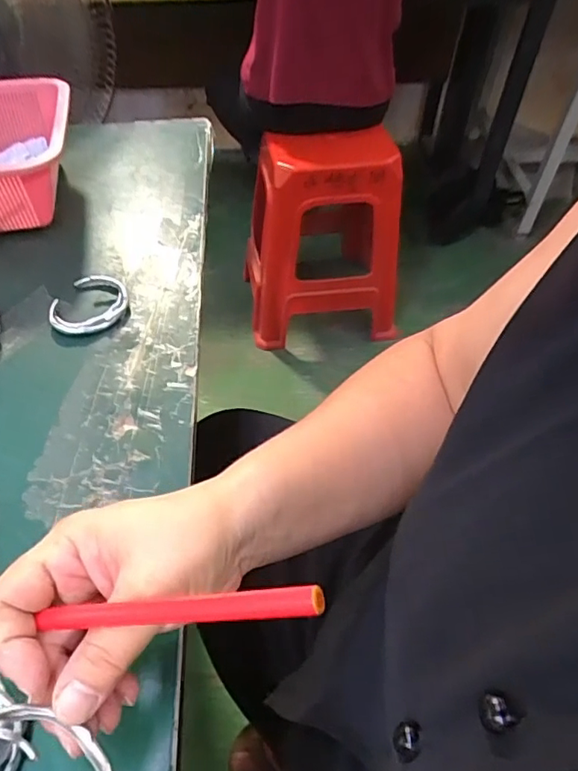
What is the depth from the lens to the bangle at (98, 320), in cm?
45.8
